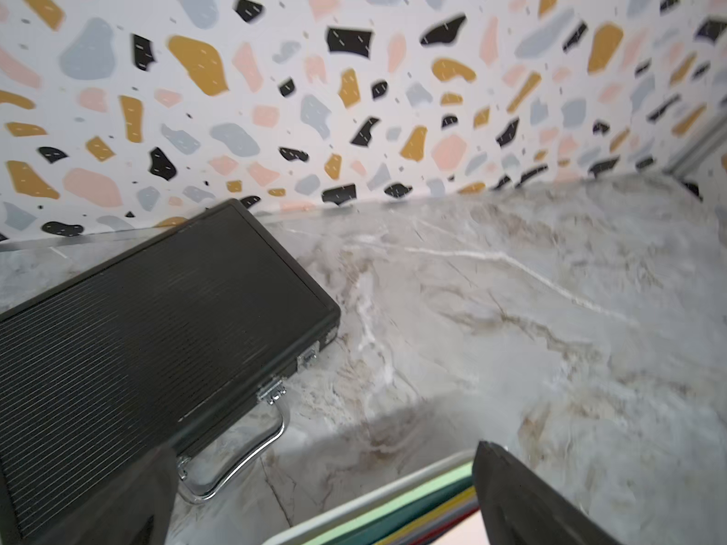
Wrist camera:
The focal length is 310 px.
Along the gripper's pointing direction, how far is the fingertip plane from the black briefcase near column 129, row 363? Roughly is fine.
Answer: 15 centimetres
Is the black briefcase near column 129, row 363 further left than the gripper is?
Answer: yes
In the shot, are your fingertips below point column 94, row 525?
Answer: no
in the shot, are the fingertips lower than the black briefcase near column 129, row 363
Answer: yes
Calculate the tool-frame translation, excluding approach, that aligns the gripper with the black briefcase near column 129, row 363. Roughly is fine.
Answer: left: 17 centimetres and down: 9 centimetres
